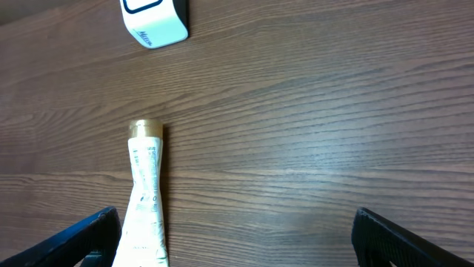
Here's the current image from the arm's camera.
Robot, is the white scanner under 70 centimetres from your finger tips?
yes
State the distance between the gripper fingertips and the white tube. Round it. Write numbers in words.
twenty-seven centimetres
